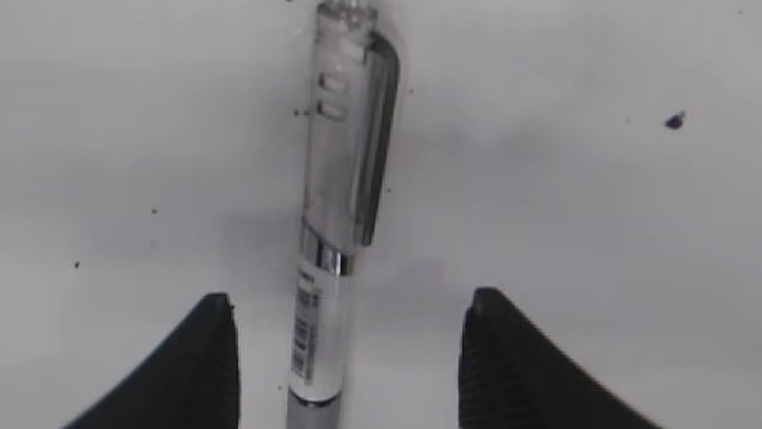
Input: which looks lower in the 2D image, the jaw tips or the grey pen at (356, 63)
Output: The jaw tips.
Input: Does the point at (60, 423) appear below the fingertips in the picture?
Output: Yep.
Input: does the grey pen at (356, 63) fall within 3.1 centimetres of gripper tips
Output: Nope.
